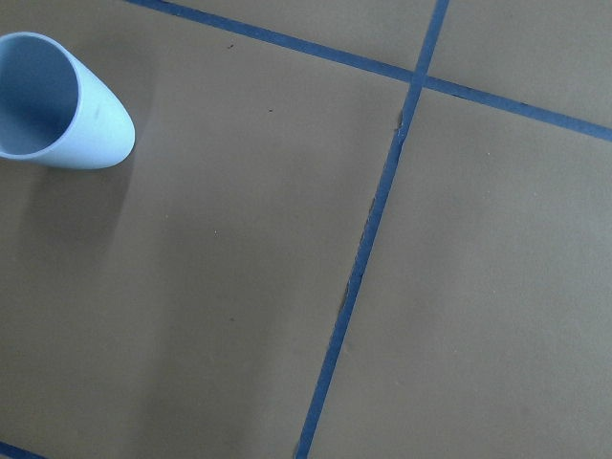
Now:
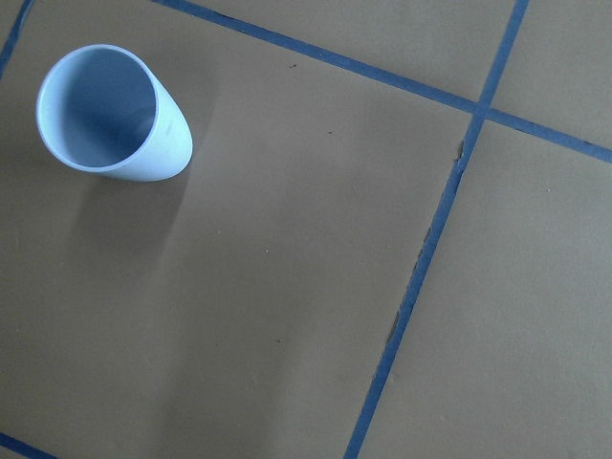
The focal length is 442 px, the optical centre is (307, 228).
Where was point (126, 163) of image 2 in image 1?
[53, 148]
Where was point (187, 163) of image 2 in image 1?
[131, 150]
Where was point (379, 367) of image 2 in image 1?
[332, 338]
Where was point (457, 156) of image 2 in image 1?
[397, 126]
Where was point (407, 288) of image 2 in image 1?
[356, 259]
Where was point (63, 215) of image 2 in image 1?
[11, 210]
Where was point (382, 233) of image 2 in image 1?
[328, 207]
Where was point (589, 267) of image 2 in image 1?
[532, 226]
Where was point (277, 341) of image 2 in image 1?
[232, 320]
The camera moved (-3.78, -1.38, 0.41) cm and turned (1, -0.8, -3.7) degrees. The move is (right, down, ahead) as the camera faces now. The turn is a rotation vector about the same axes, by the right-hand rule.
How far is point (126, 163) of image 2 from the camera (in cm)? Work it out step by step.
Match in image 1: (53, 148)
Lens distortion: small
Without the rotation = (53, 148) rotated by (-1, 0.8, 3.7) degrees = (67, 141)
Disparity in x = 67 - 126 = -59 px
Pixels from centre = 67 - 307 = -240 px
Depth = (focal length * move right - pixels from centre * move ahead) / disparity = (442 * (-3.78) - (-240) * 0.41) / (-59) = (-1670.76 - (-98.4)) / (-59) = -1572.36 / (-59) = 26.7 cm
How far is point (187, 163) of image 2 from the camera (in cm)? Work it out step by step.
Match in image 1: (131, 150)
Lens distortion: small
Without the rotation = (131, 150) rotated by (-1, 0.8, 3.7) degrees = (144, 147)
Disparity in x = 144 - 187 = -43 px
Pixels from centre = 144 - 307 = -163 px
Depth = (focal length * move right - pixels from centre * move ahead) / disparity = (442 * (-3.78) - (-163) * 0.41) / (-43) = (-1670.76 - (-66.83)) / (-43) = -1603.93 / (-43) = 37.3 cm
